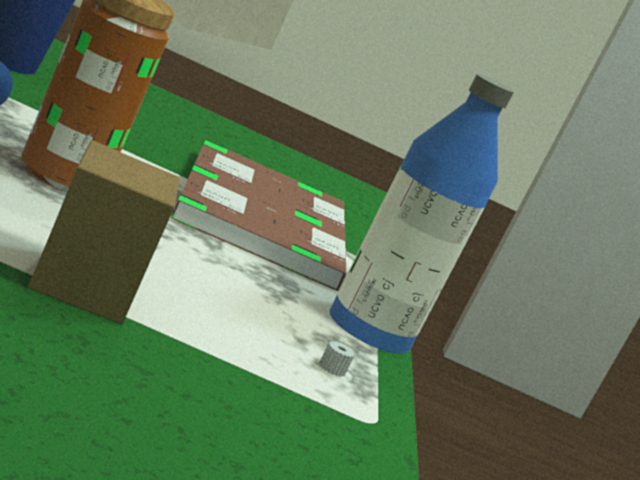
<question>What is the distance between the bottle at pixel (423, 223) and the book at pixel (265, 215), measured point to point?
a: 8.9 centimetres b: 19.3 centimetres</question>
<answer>b</answer>
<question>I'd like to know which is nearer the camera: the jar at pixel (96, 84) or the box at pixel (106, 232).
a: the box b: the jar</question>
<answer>a</answer>
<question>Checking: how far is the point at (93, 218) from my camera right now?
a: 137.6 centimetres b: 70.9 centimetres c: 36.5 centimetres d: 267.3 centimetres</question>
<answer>b</answer>
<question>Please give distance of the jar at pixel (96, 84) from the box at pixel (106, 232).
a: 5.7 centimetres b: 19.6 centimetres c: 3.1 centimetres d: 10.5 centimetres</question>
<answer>b</answer>
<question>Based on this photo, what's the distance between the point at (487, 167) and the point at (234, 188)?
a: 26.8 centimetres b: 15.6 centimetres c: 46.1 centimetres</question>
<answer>a</answer>
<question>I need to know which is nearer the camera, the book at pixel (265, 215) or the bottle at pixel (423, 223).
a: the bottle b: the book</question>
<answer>a</answer>
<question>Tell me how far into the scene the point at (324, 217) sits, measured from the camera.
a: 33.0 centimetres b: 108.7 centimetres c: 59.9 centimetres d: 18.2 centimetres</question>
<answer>b</answer>
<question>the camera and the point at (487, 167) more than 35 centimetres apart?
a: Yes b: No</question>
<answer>a</answer>
